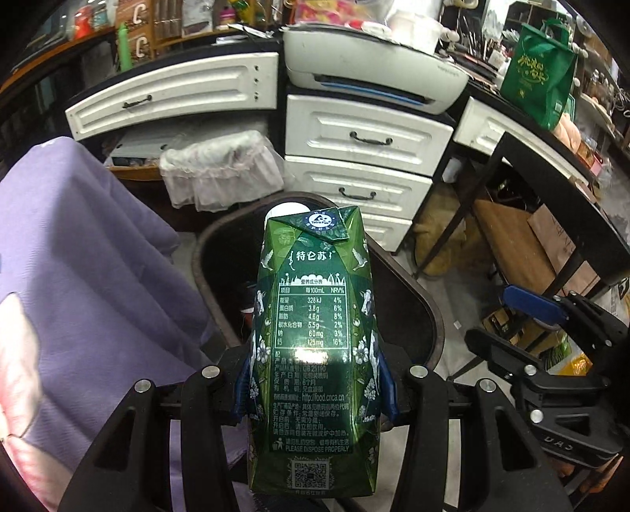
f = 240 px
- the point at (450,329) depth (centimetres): 81.3
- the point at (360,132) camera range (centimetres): 53.0
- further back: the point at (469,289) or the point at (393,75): point at (469,289)
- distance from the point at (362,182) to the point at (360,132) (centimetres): 15.7
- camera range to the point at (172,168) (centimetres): 56.7
